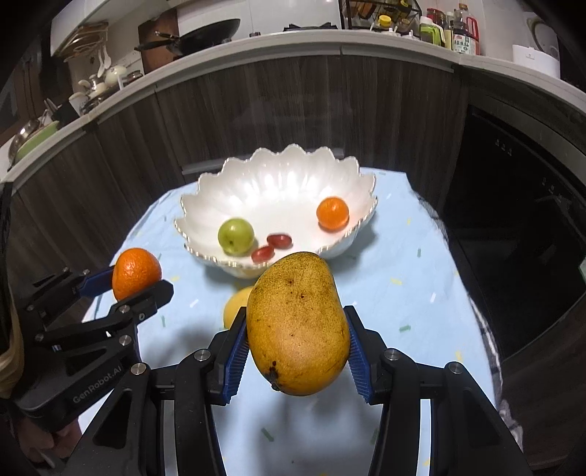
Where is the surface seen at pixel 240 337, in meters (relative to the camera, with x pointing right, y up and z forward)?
(-0.024, -0.036, 0.089)

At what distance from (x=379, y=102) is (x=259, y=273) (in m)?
0.605

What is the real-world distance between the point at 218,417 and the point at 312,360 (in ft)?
0.523

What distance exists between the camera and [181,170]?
0.717 metres

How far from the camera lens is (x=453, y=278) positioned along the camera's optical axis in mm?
229

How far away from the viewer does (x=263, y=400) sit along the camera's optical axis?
0.570 feet

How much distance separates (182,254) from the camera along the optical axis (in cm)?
31.5

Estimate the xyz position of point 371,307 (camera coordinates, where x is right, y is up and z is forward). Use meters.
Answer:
(0.080, -0.059, 0.229)

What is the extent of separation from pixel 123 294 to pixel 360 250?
262mm

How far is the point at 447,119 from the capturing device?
1.651 feet

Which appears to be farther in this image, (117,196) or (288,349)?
(117,196)

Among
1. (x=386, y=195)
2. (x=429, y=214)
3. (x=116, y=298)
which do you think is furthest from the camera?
(x=386, y=195)

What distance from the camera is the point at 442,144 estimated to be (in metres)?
0.569

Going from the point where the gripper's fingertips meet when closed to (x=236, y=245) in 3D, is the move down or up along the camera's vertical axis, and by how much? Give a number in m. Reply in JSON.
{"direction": "up", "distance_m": 0.046}

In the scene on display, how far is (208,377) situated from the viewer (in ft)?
0.218

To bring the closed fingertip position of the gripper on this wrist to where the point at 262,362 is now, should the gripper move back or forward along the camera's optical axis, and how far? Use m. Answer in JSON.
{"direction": "back", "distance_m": 0.045}

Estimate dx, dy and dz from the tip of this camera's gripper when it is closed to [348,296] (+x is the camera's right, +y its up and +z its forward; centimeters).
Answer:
(5.6, -1.2, 11.4)

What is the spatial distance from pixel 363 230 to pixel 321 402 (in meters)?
0.229

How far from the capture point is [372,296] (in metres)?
0.238

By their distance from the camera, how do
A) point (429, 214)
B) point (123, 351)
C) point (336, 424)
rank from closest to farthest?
point (123, 351) → point (336, 424) → point (429, 214)

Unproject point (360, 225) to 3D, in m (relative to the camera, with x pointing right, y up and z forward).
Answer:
(0.072, 0.031, 0.243)

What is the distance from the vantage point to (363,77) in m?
0.464

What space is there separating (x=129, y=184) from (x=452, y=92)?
4.131 feet

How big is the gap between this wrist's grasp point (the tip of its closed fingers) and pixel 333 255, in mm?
128

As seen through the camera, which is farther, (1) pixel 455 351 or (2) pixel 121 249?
(2) pixel 121 249

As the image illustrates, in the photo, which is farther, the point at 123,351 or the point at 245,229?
the point at 245,229

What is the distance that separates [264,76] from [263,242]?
1.677ft
